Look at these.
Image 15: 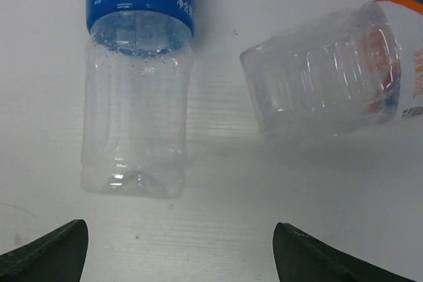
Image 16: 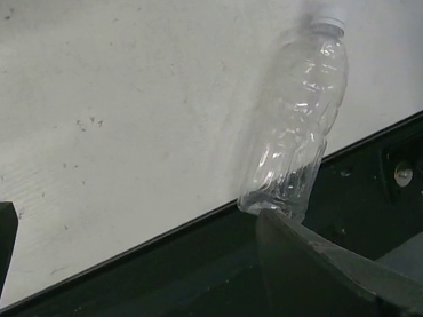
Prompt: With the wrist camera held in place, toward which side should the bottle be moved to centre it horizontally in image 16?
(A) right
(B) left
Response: B

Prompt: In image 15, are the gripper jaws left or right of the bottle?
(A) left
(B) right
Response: B

